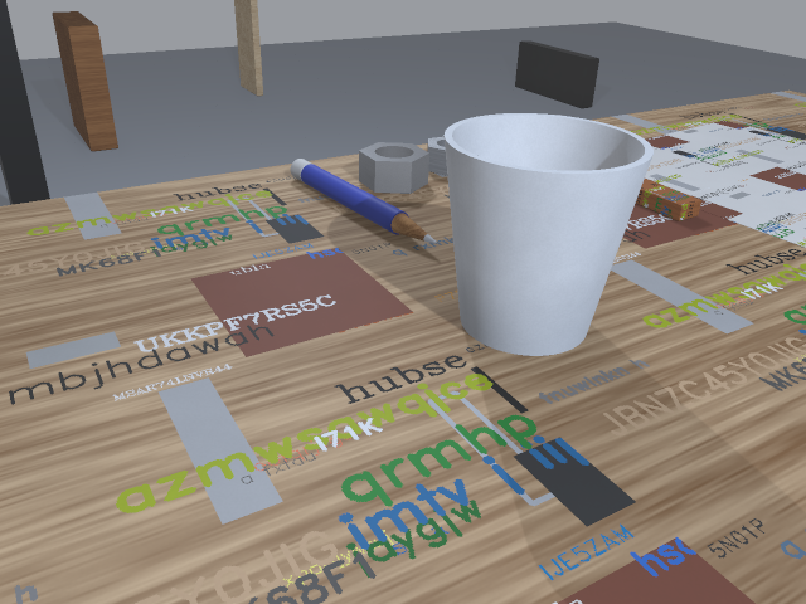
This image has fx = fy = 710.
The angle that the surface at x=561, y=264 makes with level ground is 82 deg.
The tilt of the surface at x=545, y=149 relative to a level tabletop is 81 deg.
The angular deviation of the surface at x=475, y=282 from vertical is 8 deg.
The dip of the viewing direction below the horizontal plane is 29 deg.
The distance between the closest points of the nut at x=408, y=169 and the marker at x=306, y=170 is 1.9 cm.
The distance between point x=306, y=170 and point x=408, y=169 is 6.3 cm.
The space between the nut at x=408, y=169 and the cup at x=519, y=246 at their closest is 12.7 cm.
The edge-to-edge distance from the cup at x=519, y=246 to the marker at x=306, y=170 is 4.5 cm.
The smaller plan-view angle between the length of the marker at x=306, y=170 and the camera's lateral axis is 53 deg.
